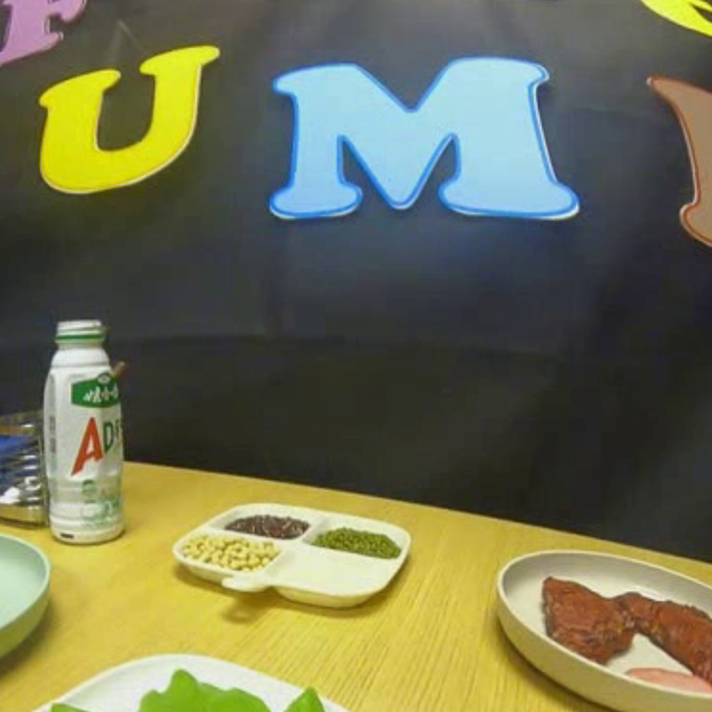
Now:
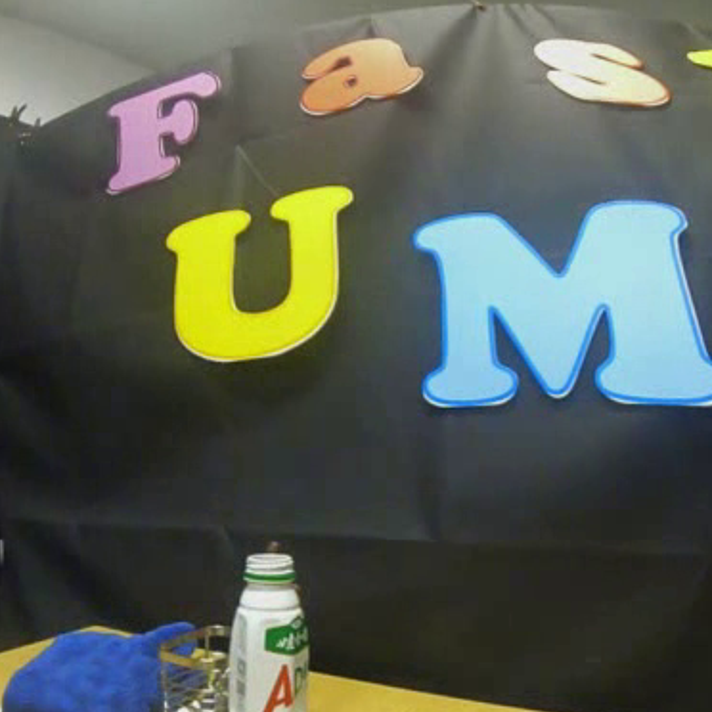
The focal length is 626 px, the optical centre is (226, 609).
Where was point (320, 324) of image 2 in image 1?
[175, 155]
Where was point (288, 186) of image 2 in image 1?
[160, 47]
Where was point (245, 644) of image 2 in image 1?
[55, 401]
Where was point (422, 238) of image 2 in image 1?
[281, 83]
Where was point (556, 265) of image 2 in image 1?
[409, 103]
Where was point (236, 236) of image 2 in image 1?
[105, 90]
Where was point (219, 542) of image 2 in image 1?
hidden
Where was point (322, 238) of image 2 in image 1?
[185, 86]
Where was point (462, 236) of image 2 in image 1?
[320, 81]
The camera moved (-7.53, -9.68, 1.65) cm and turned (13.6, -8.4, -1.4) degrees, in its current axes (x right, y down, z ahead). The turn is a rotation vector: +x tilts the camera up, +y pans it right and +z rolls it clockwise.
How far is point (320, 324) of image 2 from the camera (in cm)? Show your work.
Same point in image 1: (175, 155)
Lens distortion: too large to triangulate
Depth ≈ 74.2 cm
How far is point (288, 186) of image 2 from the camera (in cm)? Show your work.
Same point in image 1: (160, 47)
Lens distortion: too large to triangulate
Depth ≈ 72.2 cm
